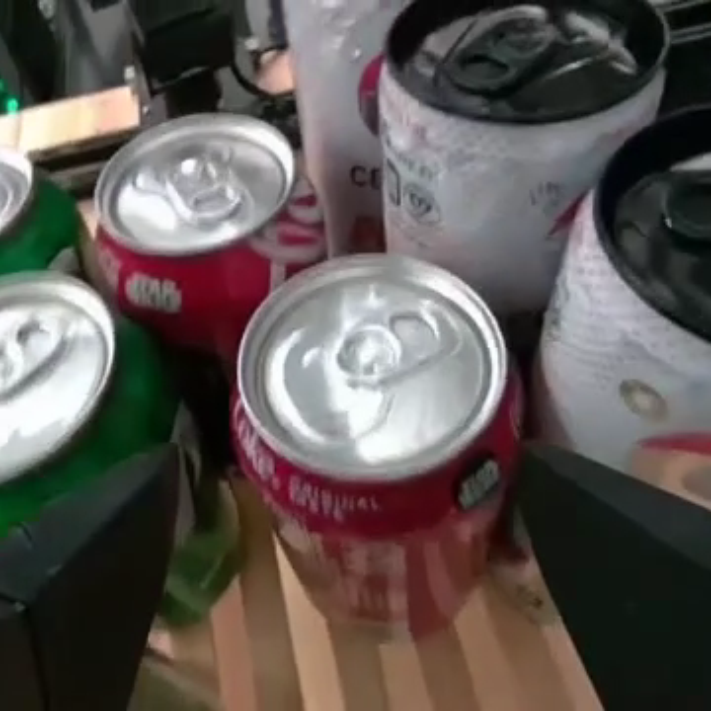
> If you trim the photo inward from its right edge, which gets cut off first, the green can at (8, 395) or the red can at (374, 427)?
The red can.
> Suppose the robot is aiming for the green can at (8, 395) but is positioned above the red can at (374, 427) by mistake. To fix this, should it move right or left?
Left.
